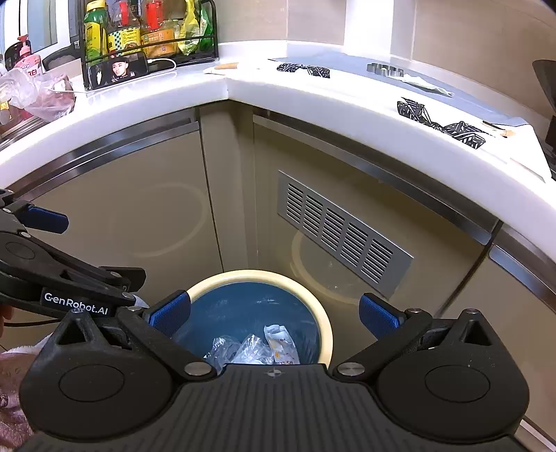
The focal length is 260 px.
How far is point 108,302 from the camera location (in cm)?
11.1

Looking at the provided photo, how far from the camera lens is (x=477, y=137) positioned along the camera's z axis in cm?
14.2

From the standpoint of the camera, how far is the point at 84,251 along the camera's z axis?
0.337m

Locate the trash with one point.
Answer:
[253, 347]

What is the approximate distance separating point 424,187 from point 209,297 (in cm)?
41.8

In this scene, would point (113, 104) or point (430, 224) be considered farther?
point (113, 104)

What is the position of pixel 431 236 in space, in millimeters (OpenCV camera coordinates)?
(155, 5, 230)

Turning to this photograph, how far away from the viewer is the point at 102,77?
468 mm

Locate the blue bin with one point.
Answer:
(323, 323)

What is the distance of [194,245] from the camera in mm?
501

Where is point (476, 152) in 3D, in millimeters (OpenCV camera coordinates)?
(146, -59, 143)

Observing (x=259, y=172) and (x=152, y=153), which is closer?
(x=152, y=153)

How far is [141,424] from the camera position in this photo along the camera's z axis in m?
0.034

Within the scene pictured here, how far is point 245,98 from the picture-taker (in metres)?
0.331

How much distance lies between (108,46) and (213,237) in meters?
0.618

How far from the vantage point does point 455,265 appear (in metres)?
0.217

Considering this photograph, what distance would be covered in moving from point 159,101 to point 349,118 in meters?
0.252

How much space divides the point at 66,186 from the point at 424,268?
467 mm

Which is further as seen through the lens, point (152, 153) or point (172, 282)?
point (172, 282)
